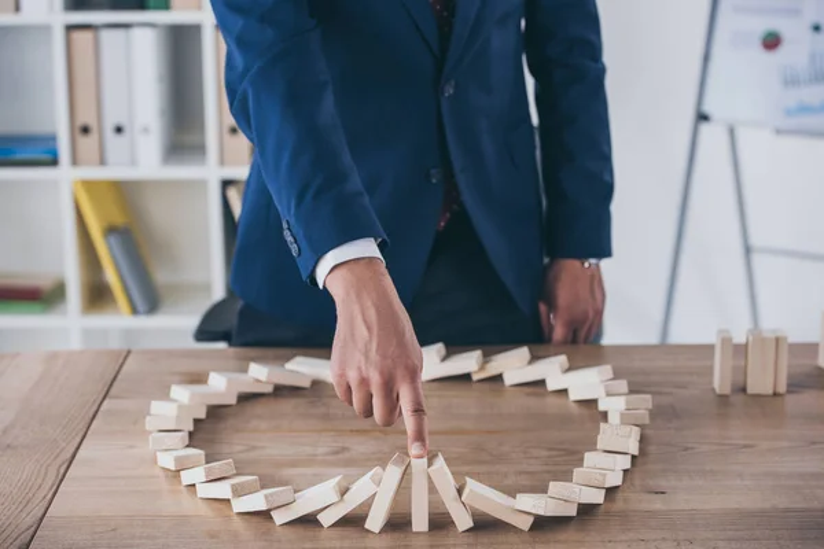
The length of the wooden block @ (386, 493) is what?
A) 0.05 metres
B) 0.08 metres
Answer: B
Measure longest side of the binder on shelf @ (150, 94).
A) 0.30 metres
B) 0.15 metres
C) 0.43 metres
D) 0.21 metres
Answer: A
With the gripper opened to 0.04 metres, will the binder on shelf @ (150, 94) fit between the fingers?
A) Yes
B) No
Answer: B
